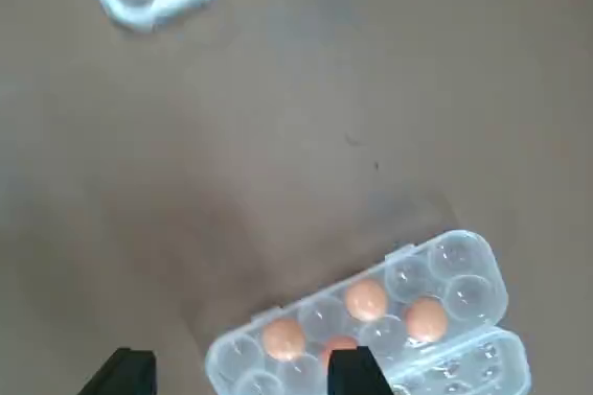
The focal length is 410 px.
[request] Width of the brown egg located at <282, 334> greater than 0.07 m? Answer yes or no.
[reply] No
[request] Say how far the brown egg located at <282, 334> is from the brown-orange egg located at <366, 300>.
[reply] 0.087 m
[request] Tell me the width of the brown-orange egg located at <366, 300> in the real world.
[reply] 0.039 m
